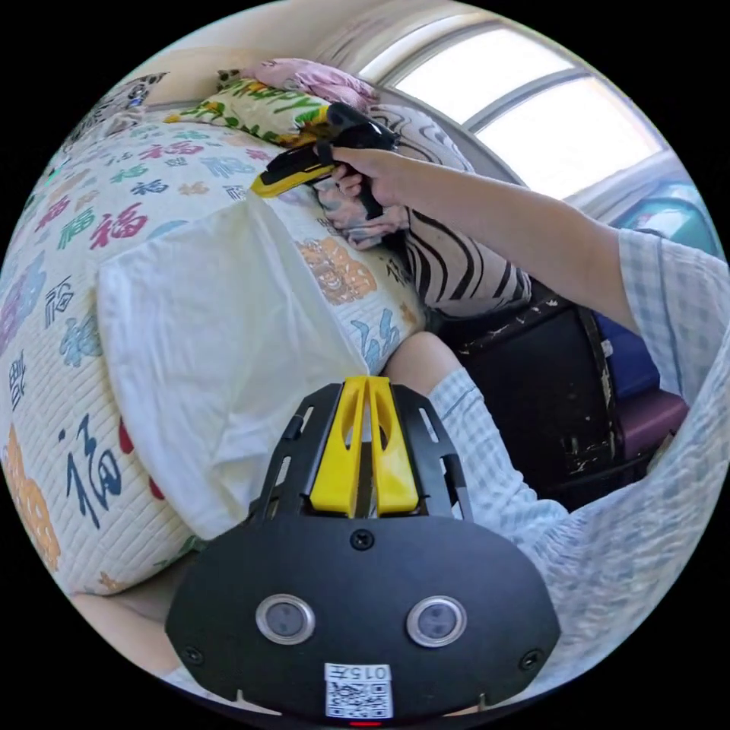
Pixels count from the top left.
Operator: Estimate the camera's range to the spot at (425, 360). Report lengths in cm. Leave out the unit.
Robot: 37.5
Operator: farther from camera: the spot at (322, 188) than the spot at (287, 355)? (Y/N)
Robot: Y.
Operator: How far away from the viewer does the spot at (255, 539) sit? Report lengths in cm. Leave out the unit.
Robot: 4.2
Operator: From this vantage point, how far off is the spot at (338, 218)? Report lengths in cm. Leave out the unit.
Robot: 46.5
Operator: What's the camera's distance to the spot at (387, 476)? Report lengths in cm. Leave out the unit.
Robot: 6.8
